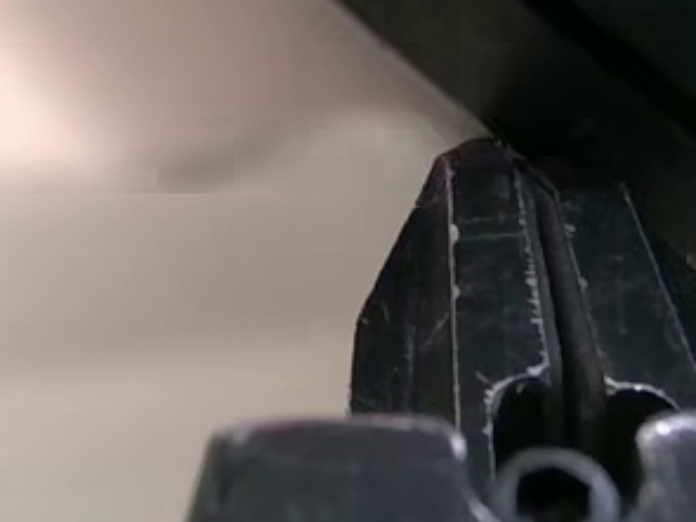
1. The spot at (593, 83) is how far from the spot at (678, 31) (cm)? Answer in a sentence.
My estimate is 1.2 cm.
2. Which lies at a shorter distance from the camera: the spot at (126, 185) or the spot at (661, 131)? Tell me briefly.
the spot at (661, 131)
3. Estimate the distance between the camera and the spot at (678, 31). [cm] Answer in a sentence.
The camera is 6.5 cm from the spot at (678, 31).
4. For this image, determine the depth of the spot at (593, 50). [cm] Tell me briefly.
Around 7.3 cm.
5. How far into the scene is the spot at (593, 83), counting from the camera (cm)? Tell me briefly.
About 7.6 cm.
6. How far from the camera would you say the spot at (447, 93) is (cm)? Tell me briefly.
Estimated at 9.0 cm.
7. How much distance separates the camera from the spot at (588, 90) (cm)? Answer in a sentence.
The depth is 7.7 cm.
